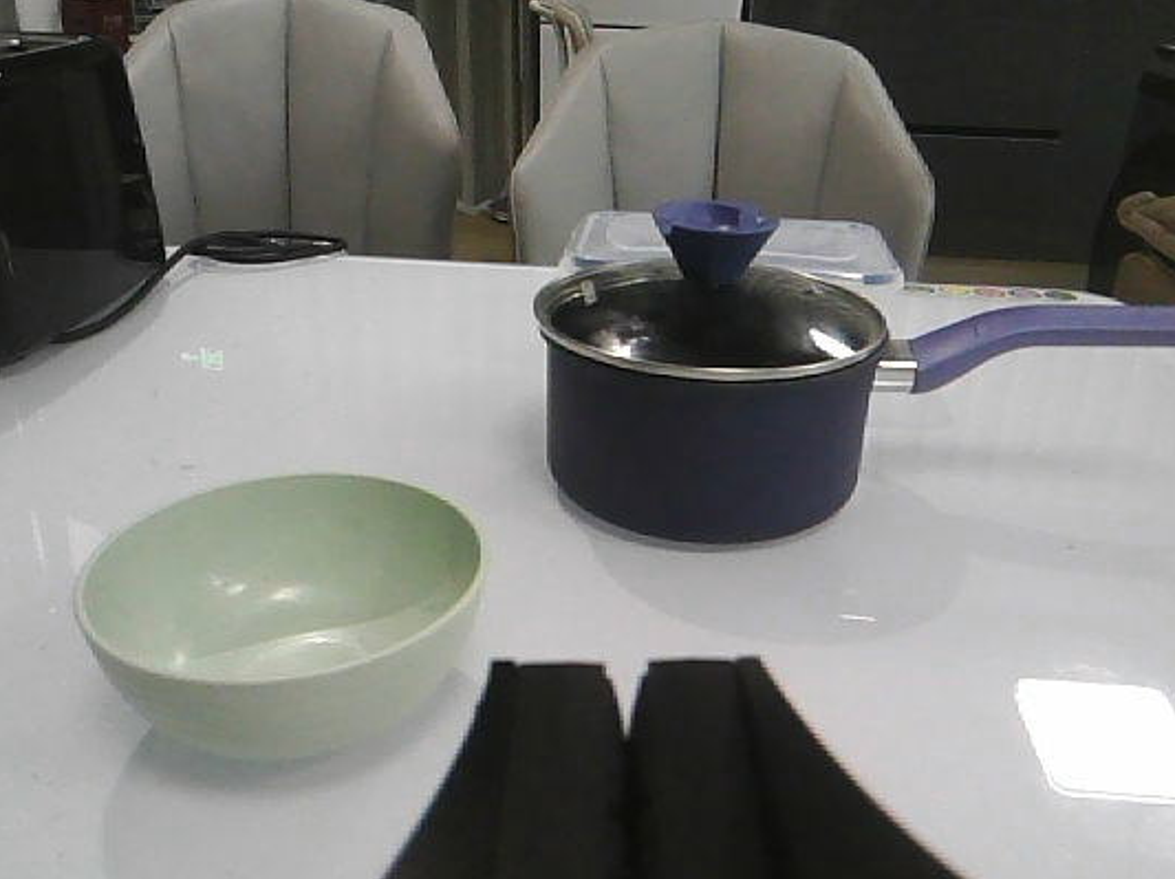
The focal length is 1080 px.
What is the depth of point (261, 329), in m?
0.75
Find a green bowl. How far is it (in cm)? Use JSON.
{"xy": [281, 606], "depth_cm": 45.9}
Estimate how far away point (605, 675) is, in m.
0.11
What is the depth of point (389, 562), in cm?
45.2
